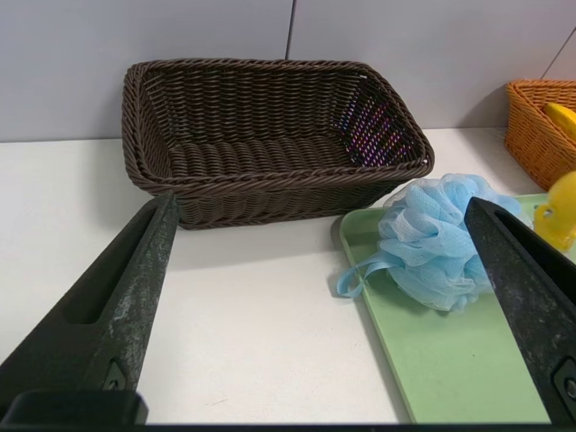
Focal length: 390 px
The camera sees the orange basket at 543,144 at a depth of 50.8 cm.
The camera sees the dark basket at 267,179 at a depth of 33.2 cm.
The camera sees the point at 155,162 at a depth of 38.8 cm.
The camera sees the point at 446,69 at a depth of 52.5 cm.
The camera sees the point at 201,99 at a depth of 45.7 cm.
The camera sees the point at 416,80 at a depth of 52.9 cm.
